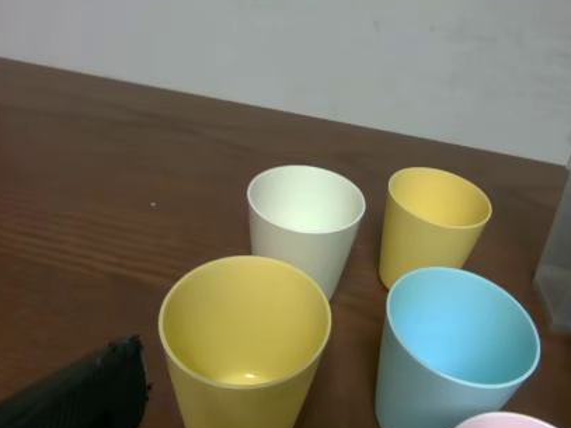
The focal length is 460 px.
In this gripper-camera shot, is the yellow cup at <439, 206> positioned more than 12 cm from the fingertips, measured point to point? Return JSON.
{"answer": true}

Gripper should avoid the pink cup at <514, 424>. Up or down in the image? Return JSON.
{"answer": "up"}

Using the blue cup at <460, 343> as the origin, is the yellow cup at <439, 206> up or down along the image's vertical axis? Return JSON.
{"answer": "up"}

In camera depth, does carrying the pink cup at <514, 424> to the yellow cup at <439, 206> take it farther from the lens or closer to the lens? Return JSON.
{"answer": "farther"}

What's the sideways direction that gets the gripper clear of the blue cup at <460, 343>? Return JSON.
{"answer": "left"}

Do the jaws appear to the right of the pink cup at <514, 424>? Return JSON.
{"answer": false}

